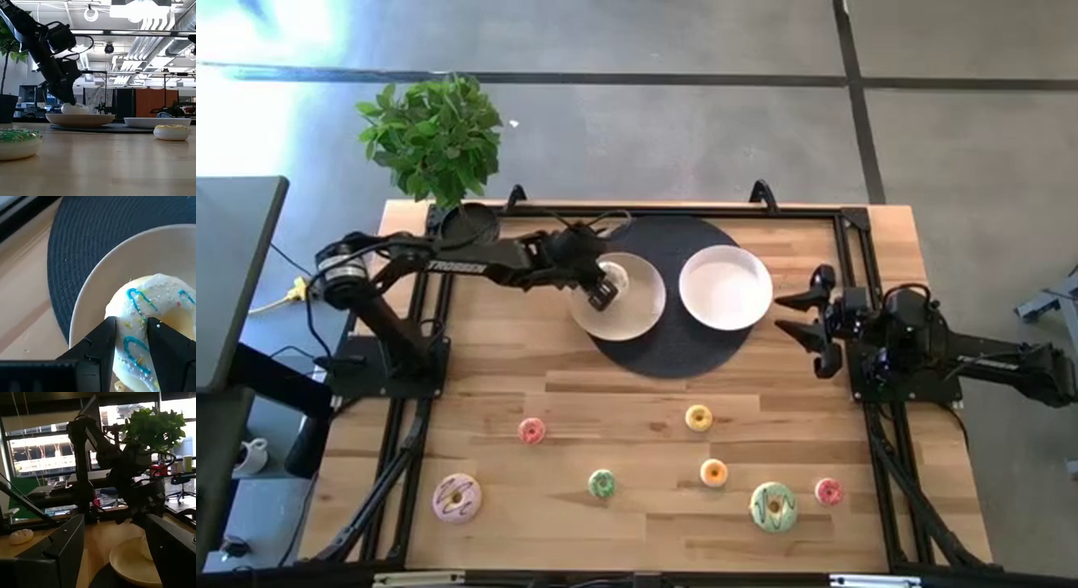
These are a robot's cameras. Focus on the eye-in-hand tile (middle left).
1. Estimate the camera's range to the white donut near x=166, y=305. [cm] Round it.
~10 cm.
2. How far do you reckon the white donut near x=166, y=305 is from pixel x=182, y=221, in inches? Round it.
~5 in.
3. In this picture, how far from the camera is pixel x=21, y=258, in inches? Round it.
~8 in.
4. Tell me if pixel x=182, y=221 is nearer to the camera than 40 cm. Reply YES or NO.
YES.
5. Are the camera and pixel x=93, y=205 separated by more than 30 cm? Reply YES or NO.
NO.
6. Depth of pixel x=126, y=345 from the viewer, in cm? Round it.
~10 cm.
